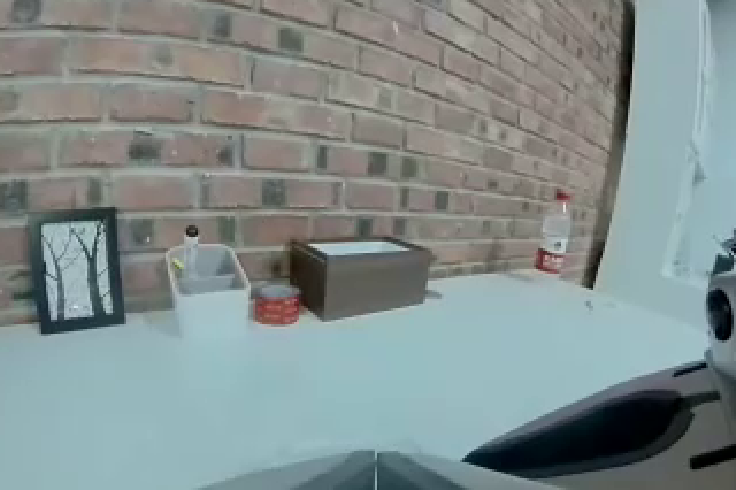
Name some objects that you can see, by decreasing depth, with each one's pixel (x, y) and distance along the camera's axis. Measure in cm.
1. plastic bottle: [557, 224]; 74.7 cm
2. brown tissue box: [339, 279]; 47.7 cm
3. white plastic container: [215, 302]; 38.5 cm
4. black picture frame: [72, 251]; 35.1 cm

